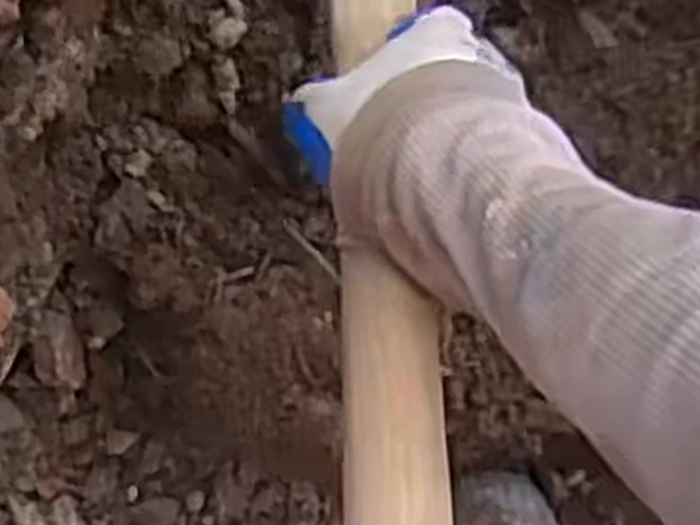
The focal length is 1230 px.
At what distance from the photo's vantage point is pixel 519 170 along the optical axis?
40.6cm

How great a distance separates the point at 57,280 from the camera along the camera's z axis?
0.700 m

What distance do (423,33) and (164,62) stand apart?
232 millimetres

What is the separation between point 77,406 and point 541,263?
451 mm

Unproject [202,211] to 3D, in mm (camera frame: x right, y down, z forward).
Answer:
(-85, -29, 701)

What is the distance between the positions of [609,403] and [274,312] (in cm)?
33.8

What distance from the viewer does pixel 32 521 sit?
0.756 m

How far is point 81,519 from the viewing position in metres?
0.776

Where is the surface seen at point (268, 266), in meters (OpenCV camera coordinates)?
(-0.047, 0.002, 0.695)

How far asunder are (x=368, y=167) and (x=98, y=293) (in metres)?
0.314

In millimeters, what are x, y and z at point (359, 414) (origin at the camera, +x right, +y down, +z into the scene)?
(2, 52, 427)

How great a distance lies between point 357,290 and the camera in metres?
0.464

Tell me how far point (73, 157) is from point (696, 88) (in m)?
0.343

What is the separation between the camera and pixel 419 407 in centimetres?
43.1

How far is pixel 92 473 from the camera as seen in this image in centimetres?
78.6

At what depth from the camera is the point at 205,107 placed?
695 mm

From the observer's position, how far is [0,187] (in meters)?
0.553
